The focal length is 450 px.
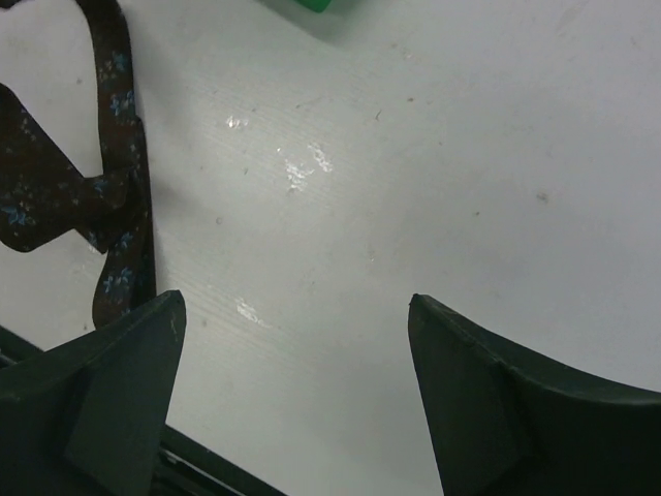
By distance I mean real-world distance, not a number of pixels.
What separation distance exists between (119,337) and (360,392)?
0.301 metres

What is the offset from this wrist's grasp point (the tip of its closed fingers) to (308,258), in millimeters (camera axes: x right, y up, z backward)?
(-7, 9, -222)

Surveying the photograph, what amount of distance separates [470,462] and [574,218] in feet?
1.056

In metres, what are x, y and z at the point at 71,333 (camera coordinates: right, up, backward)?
(-0.225, -0.074, -0.375)

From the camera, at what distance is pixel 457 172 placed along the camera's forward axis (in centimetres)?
36.8

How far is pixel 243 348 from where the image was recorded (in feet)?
1.224

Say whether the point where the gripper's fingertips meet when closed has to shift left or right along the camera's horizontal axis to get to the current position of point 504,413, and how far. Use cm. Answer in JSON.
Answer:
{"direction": "right", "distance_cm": 4.3}

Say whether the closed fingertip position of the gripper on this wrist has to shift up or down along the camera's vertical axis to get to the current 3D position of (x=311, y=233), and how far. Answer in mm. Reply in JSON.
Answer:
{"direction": "up", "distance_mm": 30}

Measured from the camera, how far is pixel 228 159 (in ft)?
1.214

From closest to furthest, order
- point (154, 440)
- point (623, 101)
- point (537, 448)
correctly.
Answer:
point (537, 448)
point (154, 440)
point (623, 101)

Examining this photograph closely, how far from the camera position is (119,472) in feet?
0.306

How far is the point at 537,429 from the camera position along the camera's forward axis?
7.1cm

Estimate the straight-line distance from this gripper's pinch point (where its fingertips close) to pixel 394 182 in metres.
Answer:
0.239

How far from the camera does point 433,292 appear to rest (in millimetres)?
370

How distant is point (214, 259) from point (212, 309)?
42 millimetres

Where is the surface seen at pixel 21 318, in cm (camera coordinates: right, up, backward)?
(-27.2, -6.2, -37.6)

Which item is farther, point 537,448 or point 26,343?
point 26,343

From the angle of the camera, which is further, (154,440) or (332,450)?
(332,450)

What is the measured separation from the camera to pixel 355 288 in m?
0.371

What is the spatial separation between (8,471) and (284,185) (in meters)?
0.322

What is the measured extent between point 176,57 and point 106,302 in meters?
0.210

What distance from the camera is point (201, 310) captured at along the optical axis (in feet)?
1.224

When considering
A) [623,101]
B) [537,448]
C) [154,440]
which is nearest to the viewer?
[537,448]

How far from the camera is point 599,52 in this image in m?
0.364

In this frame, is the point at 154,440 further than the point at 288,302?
No

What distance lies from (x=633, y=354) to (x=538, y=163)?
170 mm

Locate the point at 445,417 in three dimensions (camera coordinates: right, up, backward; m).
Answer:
(0.029, -0.042, -0.114)
